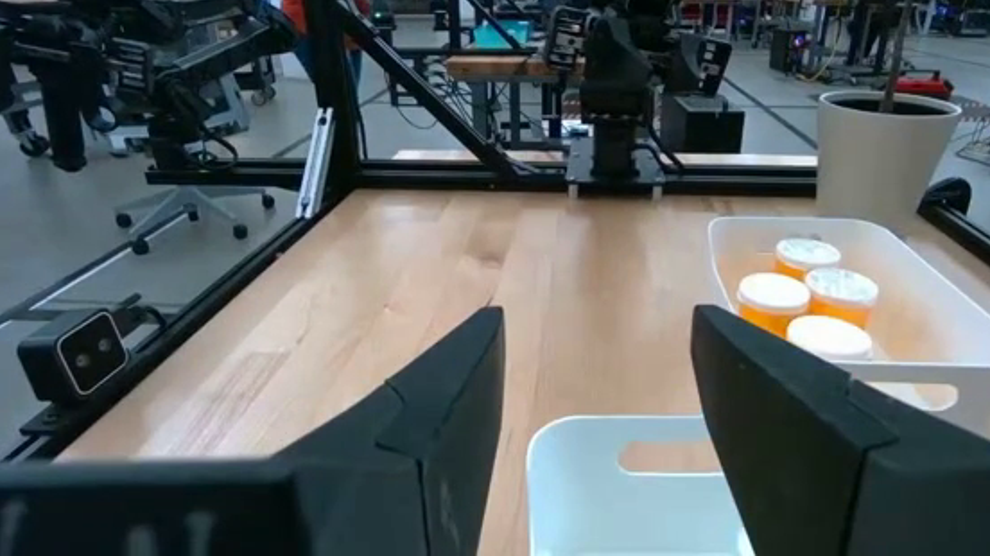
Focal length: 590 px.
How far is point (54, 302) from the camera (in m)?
2.133
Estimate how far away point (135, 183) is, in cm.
326.9
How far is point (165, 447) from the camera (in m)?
0.348
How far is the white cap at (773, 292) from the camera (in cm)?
36.2
